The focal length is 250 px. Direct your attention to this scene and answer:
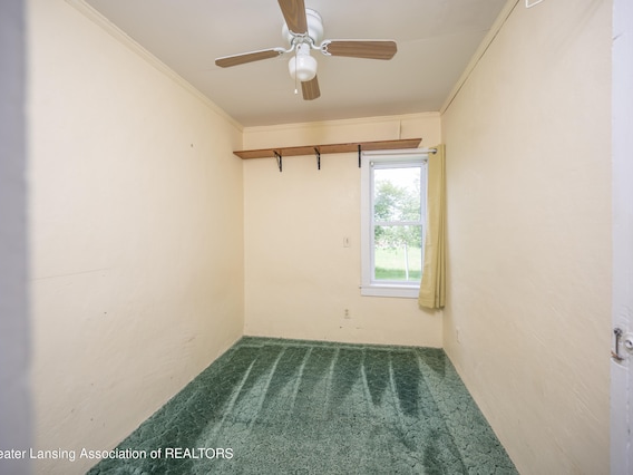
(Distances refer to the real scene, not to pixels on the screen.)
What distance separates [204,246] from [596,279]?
2.36 m

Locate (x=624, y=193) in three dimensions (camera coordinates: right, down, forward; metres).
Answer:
(0.81, -0.12, 0.70)

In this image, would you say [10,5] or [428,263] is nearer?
[10,5]

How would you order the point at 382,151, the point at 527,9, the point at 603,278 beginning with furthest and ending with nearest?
1. the point at 382,151
2. the point at 527,9
3. the point at 603,278

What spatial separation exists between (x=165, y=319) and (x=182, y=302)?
0.63ft

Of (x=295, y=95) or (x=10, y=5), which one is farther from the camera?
(x=295, y=95)

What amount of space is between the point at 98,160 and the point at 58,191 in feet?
0.90

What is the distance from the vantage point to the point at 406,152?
2.61m

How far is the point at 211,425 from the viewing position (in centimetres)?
155

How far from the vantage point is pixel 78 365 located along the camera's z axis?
117 cm

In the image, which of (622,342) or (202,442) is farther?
(202,442)

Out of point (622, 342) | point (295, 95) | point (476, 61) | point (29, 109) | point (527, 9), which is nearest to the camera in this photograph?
point (622, 342)

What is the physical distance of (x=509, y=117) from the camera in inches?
53.4

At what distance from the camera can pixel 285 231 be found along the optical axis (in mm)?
2855

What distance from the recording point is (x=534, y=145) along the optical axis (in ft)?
3.82

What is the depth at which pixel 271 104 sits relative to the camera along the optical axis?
2.35 meters

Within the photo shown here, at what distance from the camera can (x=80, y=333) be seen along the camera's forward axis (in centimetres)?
118

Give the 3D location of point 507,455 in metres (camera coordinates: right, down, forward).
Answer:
(1.03, 1.18, 1.40)

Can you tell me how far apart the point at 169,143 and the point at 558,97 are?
2197 millimetres

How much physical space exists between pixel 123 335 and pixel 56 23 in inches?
63.6

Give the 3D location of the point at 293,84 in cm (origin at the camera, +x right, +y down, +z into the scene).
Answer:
(-20, -125, 201)

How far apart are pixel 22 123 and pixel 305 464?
6.92ft

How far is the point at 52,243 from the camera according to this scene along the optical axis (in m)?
1.08
